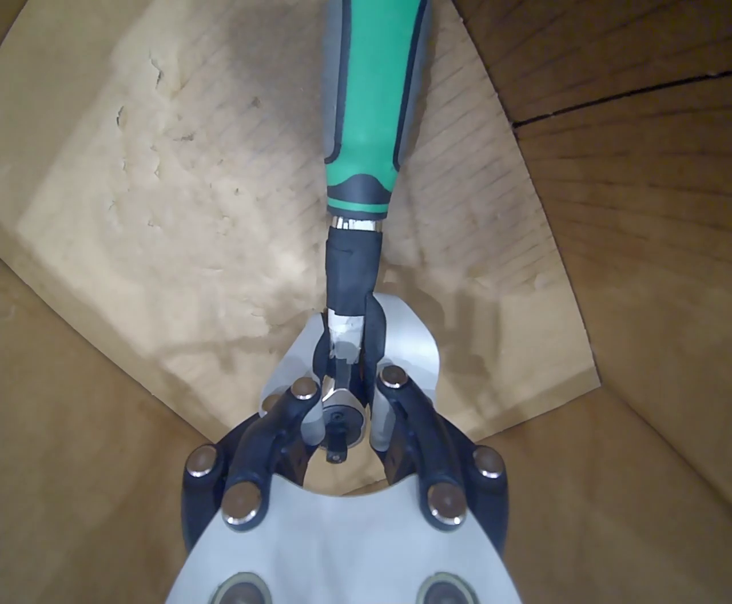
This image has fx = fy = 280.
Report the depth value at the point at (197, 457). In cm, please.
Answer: 7.0
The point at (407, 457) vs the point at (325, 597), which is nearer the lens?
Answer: point at (325, 597)
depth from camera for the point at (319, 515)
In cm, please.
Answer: 6.0
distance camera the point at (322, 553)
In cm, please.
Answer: 5.6
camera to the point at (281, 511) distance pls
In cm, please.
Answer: 6.0
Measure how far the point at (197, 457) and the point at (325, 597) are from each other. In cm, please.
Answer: 4.4
